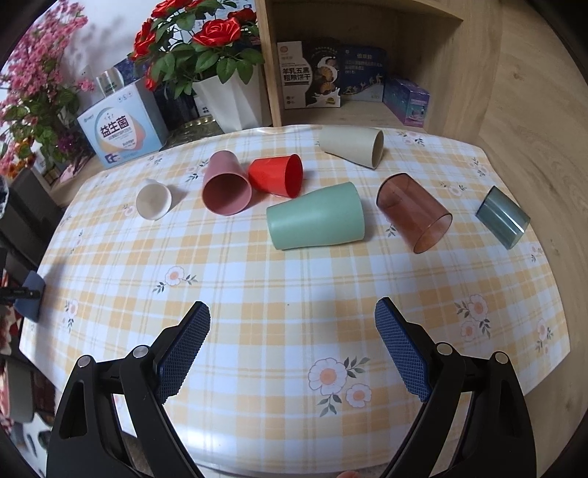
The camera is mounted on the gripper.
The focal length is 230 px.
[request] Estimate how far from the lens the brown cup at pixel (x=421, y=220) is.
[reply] 22.7 centimeters
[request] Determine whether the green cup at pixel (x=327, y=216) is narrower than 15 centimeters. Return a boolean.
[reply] True
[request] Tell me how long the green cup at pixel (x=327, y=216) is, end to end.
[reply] 10.3 centimeters
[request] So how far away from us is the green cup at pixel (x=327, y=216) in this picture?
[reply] 23.8 centimeters
